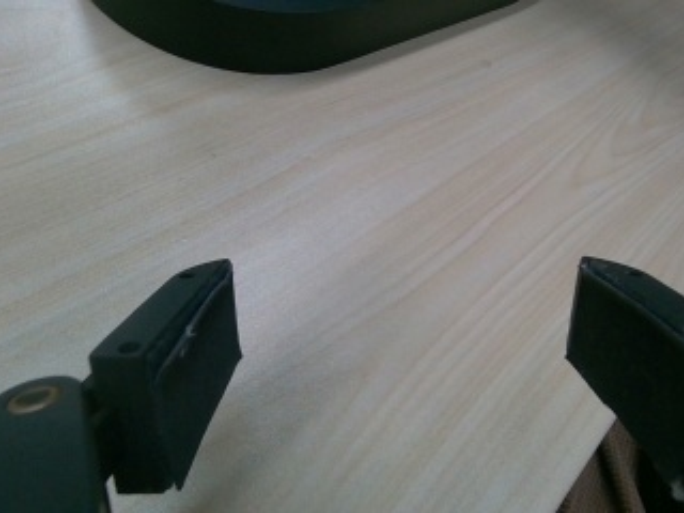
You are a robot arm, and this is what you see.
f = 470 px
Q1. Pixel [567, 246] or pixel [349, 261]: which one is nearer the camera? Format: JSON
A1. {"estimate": "pixel [349, 261]"}

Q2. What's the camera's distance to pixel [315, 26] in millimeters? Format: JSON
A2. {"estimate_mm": 185}

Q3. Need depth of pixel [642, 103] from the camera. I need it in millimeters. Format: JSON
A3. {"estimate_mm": 267}

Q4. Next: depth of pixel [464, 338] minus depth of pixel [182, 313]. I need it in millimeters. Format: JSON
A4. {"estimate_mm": 86}

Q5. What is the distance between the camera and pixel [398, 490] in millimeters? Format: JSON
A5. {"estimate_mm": 132}

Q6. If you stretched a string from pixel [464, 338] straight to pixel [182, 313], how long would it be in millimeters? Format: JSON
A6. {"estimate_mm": 112}

